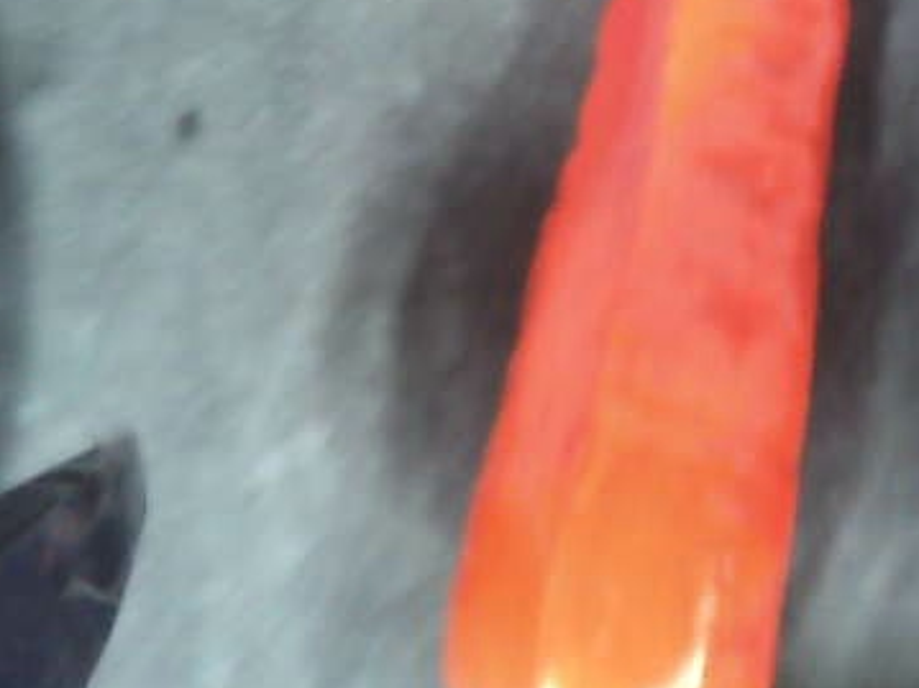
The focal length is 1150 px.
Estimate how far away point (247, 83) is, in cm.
16.7
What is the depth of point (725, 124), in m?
0.133
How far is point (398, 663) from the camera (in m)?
0.163
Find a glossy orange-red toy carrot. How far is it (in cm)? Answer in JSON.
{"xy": [613, 643], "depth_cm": 12.2}
